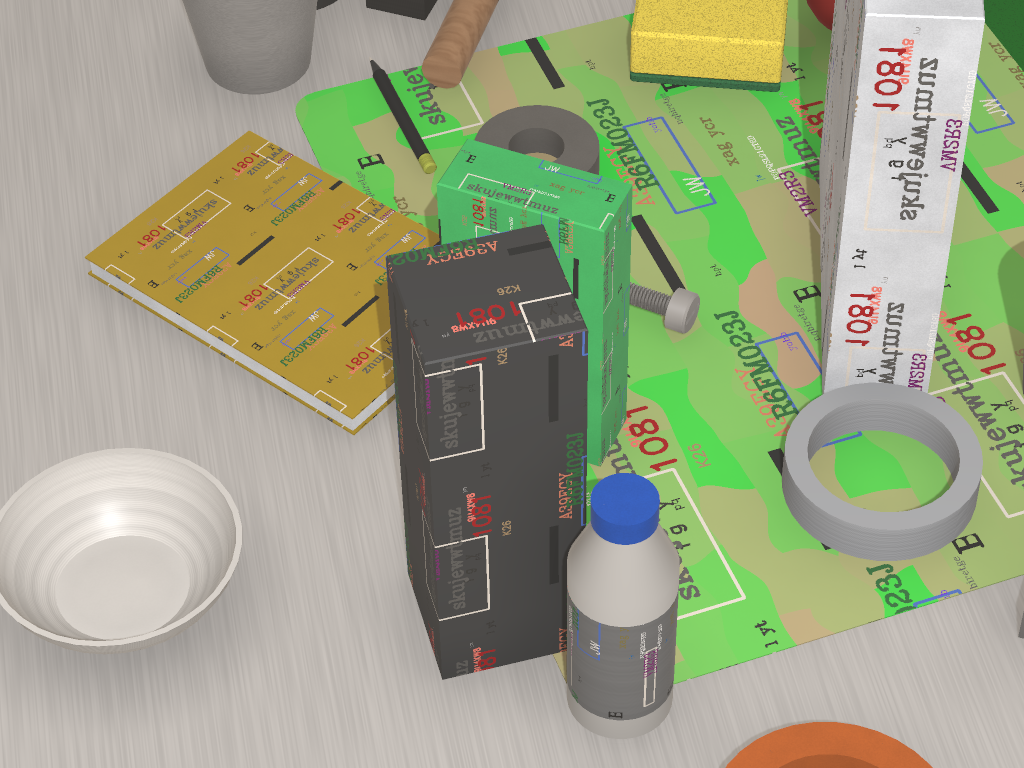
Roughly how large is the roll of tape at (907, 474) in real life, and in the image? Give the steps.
Actual span: about 9.7 cm
Endpoints: (784, 457), (979, 485)
Apparent span = sqrt((979 - 784)^2 + (485 - 457)^2) = 197 px
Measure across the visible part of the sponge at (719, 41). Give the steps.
Actual span: about 8.9 cm
Endpoints: (631, 35), (783, 46)
Apparent span = sqrt((783 - 631)^2 + (46 - 35)^2) = 152 px
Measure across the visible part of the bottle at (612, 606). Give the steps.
Actual span: about 4.9 cm
Endpoints: (567, 606), (677, 606)
Apparent span = 677 - 567 = 110 px
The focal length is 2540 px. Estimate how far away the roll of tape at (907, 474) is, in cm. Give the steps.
Depth = focal length * actual span / apparent span = 2540 * 9.7 / 197 = 125.1 cm
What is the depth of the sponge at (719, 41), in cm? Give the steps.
Depth = focal length * actual span / apparent span = 2540 * 8.9 / 152 = 148.7 cm
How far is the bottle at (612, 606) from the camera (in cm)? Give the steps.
Depth = focal length * actual span / apparent span = 2540 * 4.9 / 110 = 113.1 cm
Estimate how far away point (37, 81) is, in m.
1.519
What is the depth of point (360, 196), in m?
1.425
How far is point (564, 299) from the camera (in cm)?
107.6
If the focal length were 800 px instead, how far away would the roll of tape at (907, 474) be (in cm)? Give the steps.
Depth = focal length * actual span / apparent span = 800 * 9.7 / 197 = 39.4 cm
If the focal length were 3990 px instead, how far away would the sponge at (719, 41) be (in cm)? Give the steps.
Depth = focal length * actual span / apparent span = 3990 * 8.9 / 152 = 233.6 cm
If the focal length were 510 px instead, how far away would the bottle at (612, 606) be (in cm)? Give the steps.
Depth = focal length * actual span / apparent span = 510 * 4.9 / 110 = 22.7 cm
